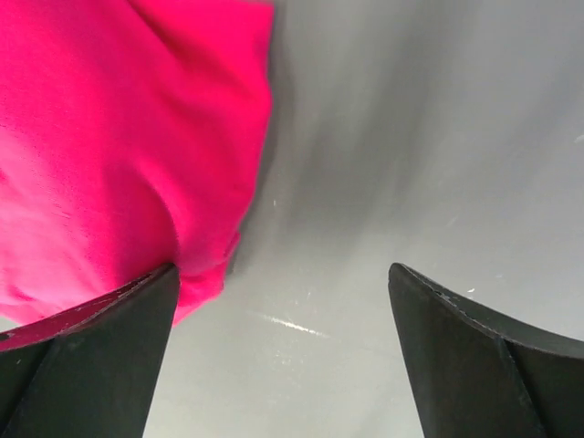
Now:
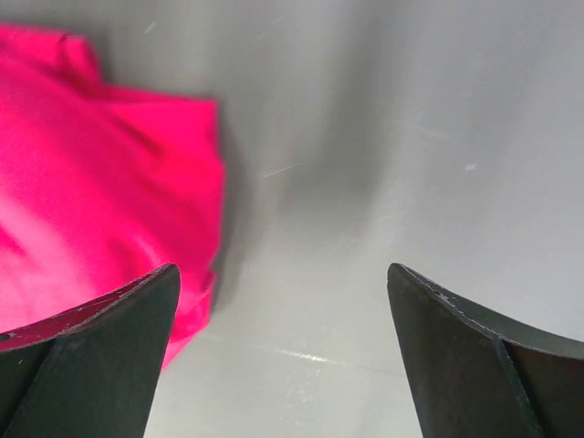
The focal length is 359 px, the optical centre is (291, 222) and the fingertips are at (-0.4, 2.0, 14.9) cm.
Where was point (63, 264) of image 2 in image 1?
[51, 195]
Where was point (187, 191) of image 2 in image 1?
[223, 120]
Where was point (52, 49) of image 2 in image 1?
out of view
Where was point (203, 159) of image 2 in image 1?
[249, 80]
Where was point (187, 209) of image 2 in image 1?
[221, 145]
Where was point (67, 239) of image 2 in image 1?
[58, 164]
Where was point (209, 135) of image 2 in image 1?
[259, 50]
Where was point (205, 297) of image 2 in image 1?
[222, 264]
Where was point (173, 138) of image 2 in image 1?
[213, 45]
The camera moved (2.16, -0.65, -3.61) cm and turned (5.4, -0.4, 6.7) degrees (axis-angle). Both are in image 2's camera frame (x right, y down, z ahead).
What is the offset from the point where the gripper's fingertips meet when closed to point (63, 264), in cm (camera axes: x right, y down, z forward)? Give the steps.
Same point in image 1: (51, 195)
Lens distortion: small
Corrected for the turn = (51, 195) rotated by (-5.4, 0.4, -6.7) degrees = (55, 257)
Disparity in x = 55 - 63 = -8 px, too small to triangulate
Depth by eye ≈ 14.7 cm
Right of the camera ≈ -9.5 cm
Down from the camera ≈ 1.7 cm
From the fingertips = (right, down, depth) - fingertips = (-9.5, 1.7, 14.7) - (-0.4, 2.0, 14.9) = (-9.1, -0.3, -0.2) cm
Would the fingertips close on that exact spot? no
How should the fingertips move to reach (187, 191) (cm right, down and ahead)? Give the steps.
Same point in image 1: (223, 120)
Lens distortion: small
Corrected for the turn = (223, 120) rotated by (-5.4, 0.4, -6.7) degrees = (218, 164)
Disparity in x = 218 - 187 = 31 px
Pixels from centre = 218 - 291 = -73 px
Depth = (focal length * move right - pixels from centre * move ahead) / disparity = (359 * 2.16 - (-73) * (-3.61)) / 31 = (775.44 - 263.53) / 31 = 511.91 / 31 = 16.5 cm
Right of the camera = (x - centre x) * depth / focal length = (187 - 291) * 16.5 / 359 = -4.8 cm
Down from the camera = (y - centre y) * depth / focal length = (191 - 222) * 16.5 / 359 = -1.4 cm
From the fingertips = (right, down, depth) - fingertips = (-4.8, -1.4, 16.5) - (-0.4, 2.0, 14.9) = (-4.4, -3.4, 1.6) cm
Would the fingertips close on that exact spot? no
